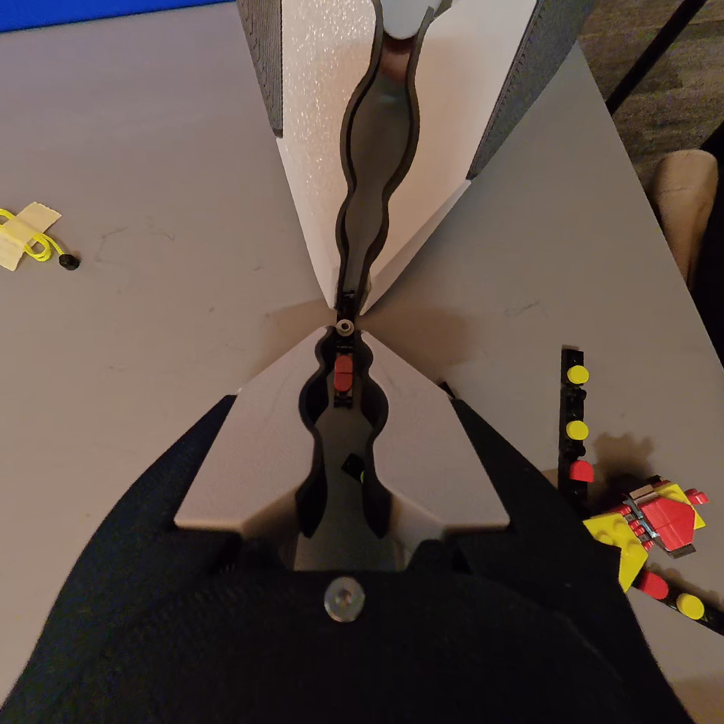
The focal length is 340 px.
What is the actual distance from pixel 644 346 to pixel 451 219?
0.110 metres

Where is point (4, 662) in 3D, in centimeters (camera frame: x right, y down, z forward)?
(-13.2, 11.1, 11.8)

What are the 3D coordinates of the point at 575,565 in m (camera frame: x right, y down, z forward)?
(0.037, 0.035, 0.059)

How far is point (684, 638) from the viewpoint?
5.36 inches

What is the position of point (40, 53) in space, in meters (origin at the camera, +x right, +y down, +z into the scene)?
(-0.175, -0.167, 0.180)

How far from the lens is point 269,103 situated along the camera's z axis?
0.330ft

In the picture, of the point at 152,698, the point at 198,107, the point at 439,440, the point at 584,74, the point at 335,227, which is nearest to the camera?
the point at 152,698

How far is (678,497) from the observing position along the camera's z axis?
0.126 metres

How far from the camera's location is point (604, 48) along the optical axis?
1.214 m

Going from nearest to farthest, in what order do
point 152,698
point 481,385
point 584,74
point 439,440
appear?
point 152,698
point 439,440
point 481,385
point 584,74

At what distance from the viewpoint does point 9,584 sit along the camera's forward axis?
0.124 metres

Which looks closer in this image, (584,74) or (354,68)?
(354,68)

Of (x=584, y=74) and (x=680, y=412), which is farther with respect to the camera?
(x=584, y=74)

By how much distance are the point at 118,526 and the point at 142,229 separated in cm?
15.1

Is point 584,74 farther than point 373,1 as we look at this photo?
Yes

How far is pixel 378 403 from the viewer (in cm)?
10.2

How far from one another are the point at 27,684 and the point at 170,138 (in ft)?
0.699

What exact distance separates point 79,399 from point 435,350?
158 millimetres

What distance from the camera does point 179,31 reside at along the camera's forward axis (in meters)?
0.190

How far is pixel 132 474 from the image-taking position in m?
0.136

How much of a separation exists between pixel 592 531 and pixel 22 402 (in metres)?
0.235

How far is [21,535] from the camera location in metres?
0.128

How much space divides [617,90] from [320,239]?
919 mm
